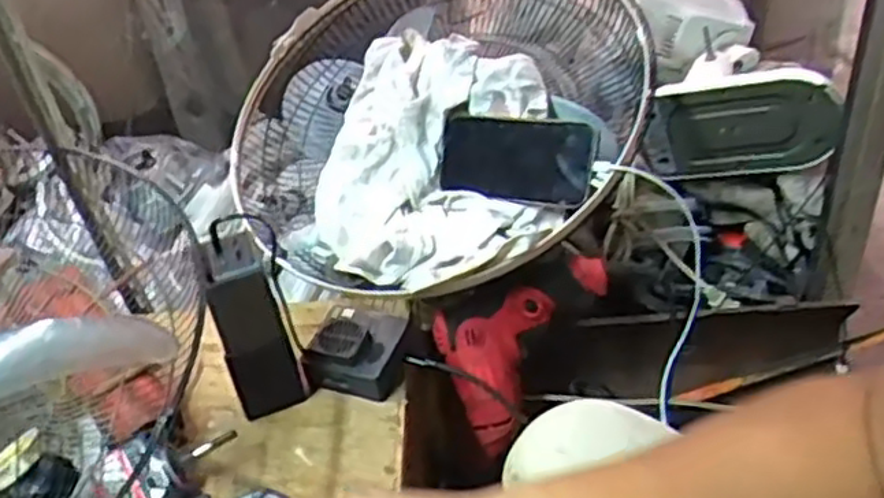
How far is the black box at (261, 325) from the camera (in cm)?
70.6
